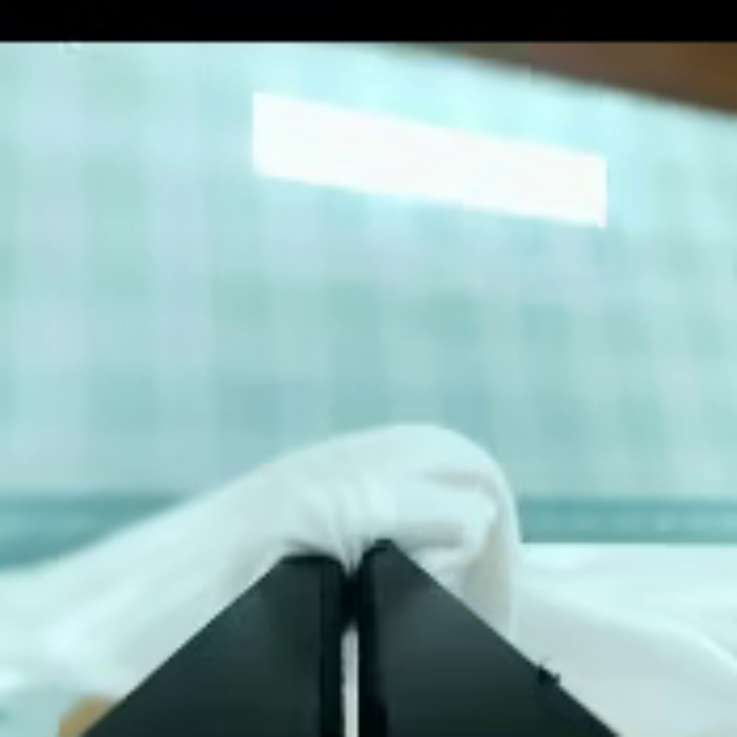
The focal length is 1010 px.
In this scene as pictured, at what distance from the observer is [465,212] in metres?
0.74

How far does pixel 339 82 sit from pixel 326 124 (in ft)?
0.13

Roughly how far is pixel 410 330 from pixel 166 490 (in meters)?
0.21

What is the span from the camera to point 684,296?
80.5cm

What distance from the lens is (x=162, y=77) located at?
673 mm

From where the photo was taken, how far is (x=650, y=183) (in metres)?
0.84

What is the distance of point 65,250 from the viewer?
0.60 m

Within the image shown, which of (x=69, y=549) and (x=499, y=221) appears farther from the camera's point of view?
(x=499, y=221)

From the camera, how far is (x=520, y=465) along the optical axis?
67.4cm

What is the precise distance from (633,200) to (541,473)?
10.67 inches

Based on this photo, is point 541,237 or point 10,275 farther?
point 541,237

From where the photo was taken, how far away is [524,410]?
0.69 metres

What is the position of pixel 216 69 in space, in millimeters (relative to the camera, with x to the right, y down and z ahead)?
(-103, -203, 695)

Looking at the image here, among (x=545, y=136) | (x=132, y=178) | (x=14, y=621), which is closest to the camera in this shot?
(x=14, y=621)

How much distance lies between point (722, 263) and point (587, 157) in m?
0.14

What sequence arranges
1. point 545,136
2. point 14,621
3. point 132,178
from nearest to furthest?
point 14,621 → point 132,178 → point 545,136

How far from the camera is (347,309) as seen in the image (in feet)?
2.18

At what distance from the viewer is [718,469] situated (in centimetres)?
75.0

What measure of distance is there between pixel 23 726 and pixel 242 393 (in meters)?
0.22

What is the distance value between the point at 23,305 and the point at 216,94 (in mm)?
212

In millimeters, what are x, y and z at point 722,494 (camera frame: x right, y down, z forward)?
(260, 93, 742)

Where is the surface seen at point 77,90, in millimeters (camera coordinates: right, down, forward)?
(-182, -174, 642)

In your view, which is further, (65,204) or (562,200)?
(562,200)
